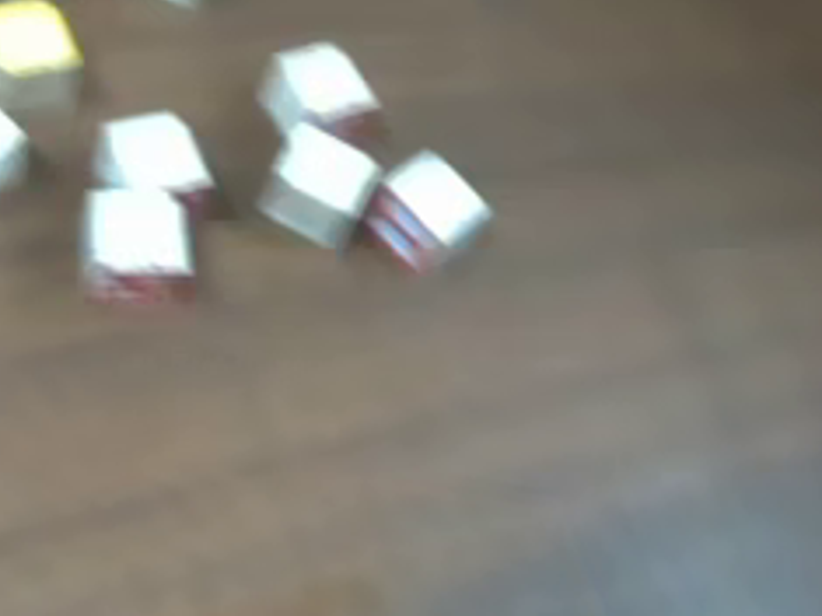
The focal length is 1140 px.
**How wide does the hand have to open to take the pale wooden cube at (316, 194)?**
Approx. 38 mm.

